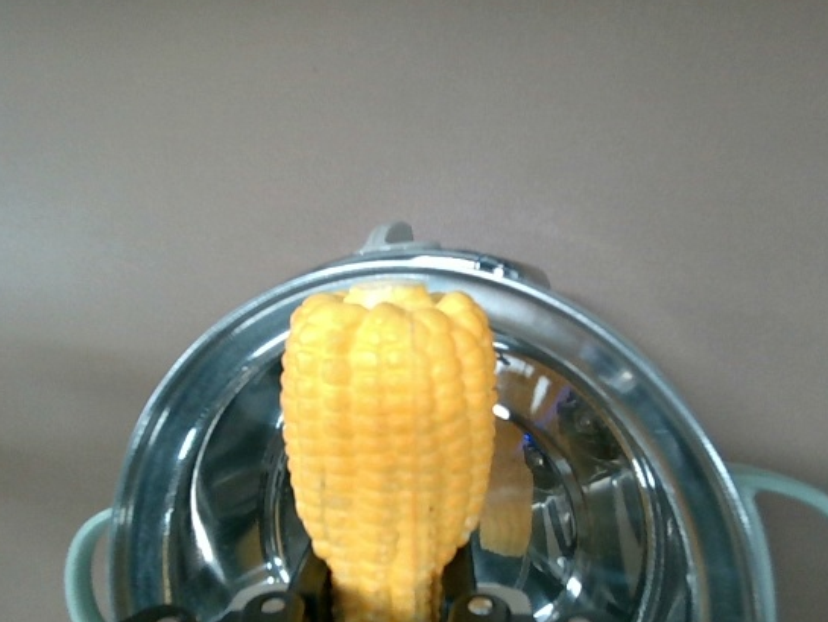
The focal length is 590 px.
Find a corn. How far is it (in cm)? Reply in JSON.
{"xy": [388, 377], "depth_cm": 11.2}
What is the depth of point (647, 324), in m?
0.310
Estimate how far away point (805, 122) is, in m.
0.291
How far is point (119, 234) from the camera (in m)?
0.400
